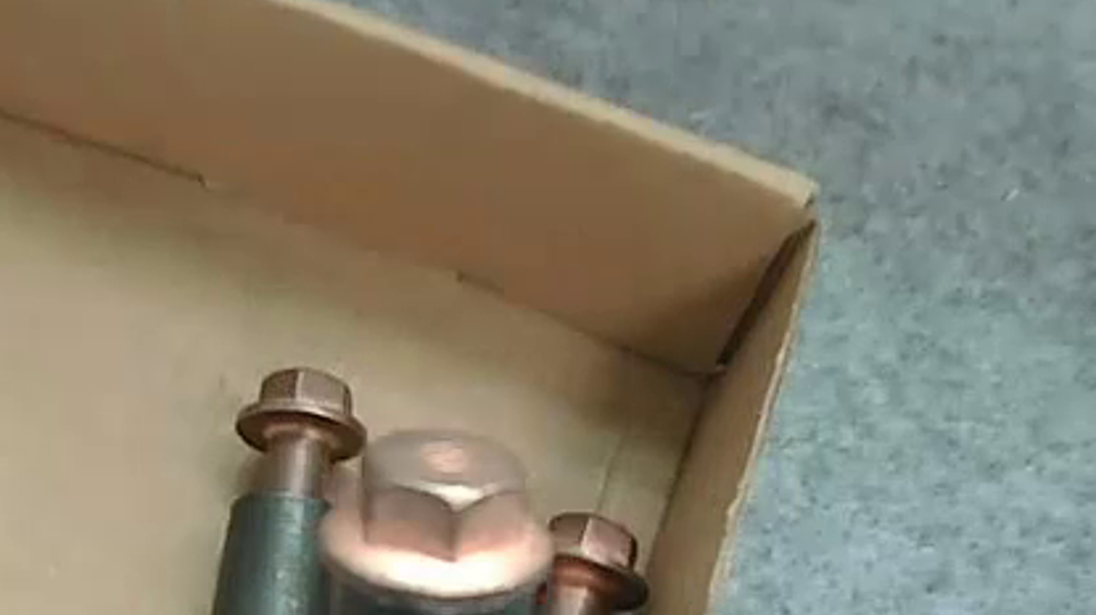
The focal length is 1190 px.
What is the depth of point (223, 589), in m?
0.175
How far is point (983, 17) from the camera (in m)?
0.273
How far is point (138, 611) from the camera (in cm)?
18.5
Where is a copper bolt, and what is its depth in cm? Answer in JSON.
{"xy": [299, 423], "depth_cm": 18.6}
